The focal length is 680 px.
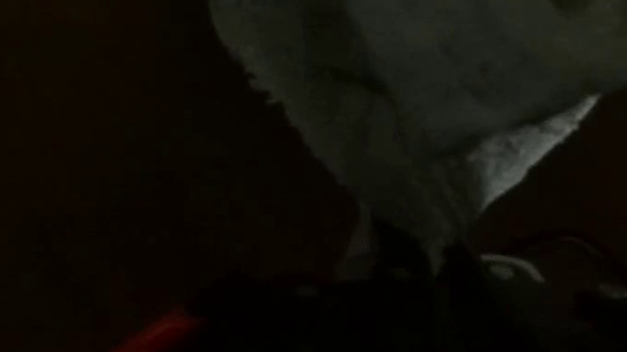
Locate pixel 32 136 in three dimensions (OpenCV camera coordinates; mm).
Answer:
(-123, -17, 291)

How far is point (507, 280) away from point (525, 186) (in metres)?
0.166

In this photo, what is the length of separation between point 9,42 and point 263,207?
13.3 cm

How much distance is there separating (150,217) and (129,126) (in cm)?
4.1

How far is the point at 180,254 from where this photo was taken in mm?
289

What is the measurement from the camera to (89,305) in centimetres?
29.1

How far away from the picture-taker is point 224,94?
0.288 m

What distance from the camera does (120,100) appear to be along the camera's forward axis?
28.9 centimetres

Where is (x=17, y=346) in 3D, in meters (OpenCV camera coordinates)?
(-0.128, 0.074, 0.292)

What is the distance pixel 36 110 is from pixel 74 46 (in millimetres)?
32

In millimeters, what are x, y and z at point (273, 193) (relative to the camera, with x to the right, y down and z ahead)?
(-17, 7, 287)

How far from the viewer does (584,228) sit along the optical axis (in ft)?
0.935

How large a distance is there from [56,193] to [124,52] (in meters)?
0.068

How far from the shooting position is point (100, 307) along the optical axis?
0.291 metres

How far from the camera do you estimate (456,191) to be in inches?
5.54

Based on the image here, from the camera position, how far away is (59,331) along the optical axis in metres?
0.291

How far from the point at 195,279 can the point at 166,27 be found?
109 mm

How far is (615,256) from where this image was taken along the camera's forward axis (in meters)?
0.285
